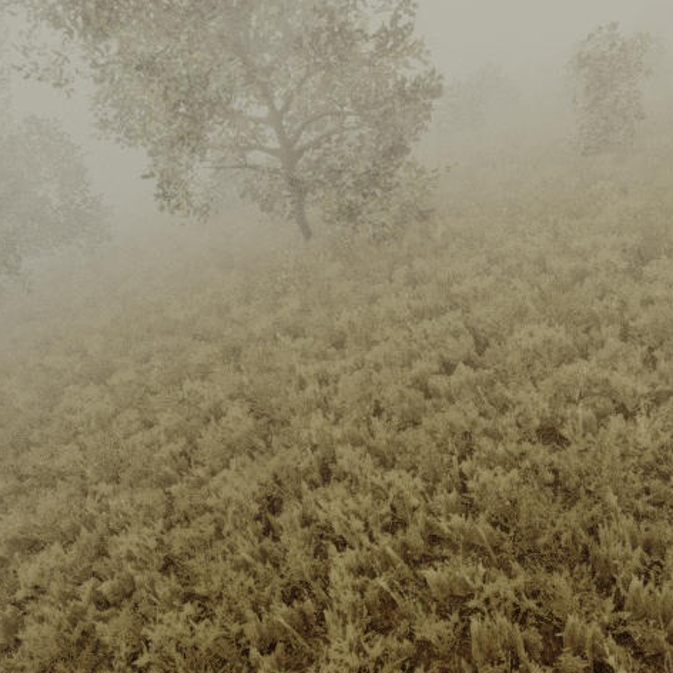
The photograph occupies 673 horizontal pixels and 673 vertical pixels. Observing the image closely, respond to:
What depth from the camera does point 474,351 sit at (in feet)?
21.8

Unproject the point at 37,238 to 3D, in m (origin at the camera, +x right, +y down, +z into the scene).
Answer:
(-14.02, -4.62, 20.66)

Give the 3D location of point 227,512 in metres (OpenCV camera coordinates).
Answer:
(-1.16, 1.82, 4.96)

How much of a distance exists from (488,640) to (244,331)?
6366mm

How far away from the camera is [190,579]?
4822mm

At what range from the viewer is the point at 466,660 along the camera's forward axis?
11.5 ft

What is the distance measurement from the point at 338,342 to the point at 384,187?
3.74 metres

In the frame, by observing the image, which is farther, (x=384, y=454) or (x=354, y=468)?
(x=384, y=454)

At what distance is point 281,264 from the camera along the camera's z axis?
466 inches

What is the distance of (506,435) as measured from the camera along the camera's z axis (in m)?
5.01

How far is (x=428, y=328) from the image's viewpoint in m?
6.88

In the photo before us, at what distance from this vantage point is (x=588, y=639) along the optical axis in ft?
10.3

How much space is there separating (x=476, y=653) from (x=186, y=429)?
4.62m

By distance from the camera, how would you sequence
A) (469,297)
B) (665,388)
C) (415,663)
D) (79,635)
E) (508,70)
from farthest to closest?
(508,70) → (469,297) → (665,388) → (79,635) → (415,663)

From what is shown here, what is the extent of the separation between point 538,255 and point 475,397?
3.80m

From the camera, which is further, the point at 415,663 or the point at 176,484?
the point at 176,484

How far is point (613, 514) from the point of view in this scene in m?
3.52

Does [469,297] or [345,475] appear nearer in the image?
[345,475]

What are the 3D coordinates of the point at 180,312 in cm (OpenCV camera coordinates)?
(-365, -58, 1052)

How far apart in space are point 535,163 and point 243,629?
42.5 ft

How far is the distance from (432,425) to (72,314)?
14183 millimetres

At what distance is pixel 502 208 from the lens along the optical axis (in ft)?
35.1

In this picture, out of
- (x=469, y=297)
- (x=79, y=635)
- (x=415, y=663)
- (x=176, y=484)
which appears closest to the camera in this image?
(x=415, y=663)
